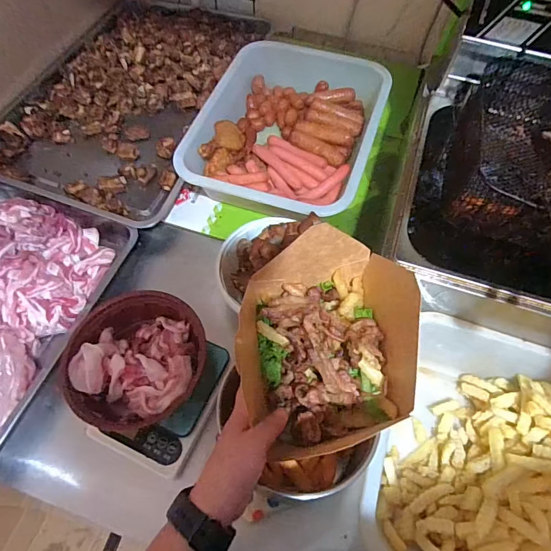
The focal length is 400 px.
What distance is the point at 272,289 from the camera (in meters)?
0.451

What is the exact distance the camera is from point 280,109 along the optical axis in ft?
2.554

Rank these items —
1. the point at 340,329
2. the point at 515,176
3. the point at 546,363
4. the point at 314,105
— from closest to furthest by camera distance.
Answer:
1. the point at 340,329
2. the point at 546,363
3. the point at 515,176
4. the point at 314,105

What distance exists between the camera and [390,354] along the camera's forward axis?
0.415 m

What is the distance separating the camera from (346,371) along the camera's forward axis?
41.9 cm

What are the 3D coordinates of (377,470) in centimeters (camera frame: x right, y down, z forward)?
(10.8, 20.8, 42.3)

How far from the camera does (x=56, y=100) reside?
76.2cm

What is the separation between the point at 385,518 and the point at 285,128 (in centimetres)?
64.9

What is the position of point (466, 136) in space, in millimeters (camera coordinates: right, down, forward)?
(294, -214, 609)

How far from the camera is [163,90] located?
0.802 metres

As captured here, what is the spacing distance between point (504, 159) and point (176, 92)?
0.619 metres

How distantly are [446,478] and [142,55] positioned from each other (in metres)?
0.886

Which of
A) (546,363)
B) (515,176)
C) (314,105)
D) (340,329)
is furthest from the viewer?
(314,105)

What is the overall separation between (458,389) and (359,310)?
22.0 cm

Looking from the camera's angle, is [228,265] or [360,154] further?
[360,154]

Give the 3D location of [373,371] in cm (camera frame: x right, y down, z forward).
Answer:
(10.4, 10.2, 42.0)

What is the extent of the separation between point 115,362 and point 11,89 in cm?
58.5

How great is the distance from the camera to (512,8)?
0.540 metres

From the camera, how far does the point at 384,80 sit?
2.369 ft

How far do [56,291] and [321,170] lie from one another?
44.8cm

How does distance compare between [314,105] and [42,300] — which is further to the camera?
[314,105]

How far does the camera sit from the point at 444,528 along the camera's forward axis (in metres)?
0.445

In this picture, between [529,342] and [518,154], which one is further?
[518,154]
